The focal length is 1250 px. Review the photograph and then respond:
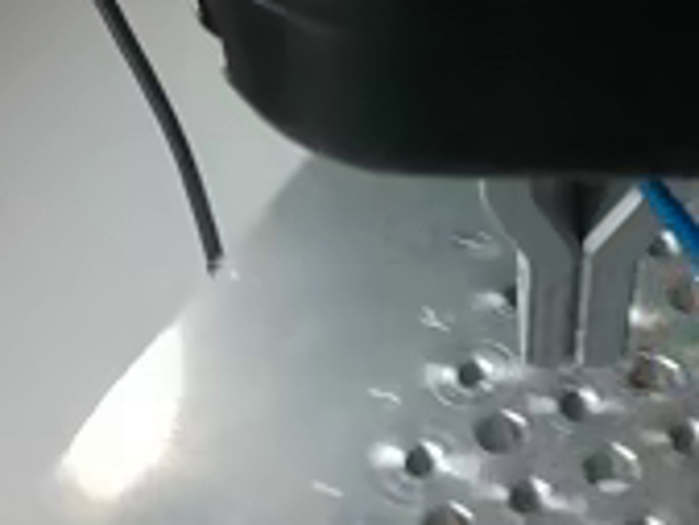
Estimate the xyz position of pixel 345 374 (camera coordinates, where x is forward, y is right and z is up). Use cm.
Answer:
(23.0, -0.1, -2.0)

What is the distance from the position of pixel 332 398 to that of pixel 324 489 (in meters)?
0.019

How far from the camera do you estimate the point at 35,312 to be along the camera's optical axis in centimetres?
126.5

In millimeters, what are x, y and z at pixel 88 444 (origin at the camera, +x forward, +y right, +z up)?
(232, -46, -33)

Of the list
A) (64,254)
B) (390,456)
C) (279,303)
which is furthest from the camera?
(64,254)

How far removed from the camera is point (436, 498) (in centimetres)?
20.7

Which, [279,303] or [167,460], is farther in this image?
[279,303]

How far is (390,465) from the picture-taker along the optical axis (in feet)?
0.700

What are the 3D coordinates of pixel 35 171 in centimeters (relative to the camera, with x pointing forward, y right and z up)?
(142.5, -34.2, 10.0)

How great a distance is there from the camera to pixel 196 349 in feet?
0.796

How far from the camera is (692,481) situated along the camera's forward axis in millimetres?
197

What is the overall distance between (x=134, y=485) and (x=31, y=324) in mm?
1068

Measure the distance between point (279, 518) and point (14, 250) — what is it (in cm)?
117.7

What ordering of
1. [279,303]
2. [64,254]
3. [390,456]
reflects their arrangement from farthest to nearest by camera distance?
[64,254] > [279,303] > [390,456]

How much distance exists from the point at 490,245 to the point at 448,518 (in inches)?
2.41

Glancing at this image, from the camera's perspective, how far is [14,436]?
45.74 inches

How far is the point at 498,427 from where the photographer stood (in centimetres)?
21.4

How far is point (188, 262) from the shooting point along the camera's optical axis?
1.258 m

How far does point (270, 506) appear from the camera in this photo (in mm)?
213

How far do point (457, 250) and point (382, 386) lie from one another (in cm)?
3.5

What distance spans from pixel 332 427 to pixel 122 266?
42.65 inches

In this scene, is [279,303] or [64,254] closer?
[279,303]

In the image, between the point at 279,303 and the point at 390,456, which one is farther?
the point at 279,303
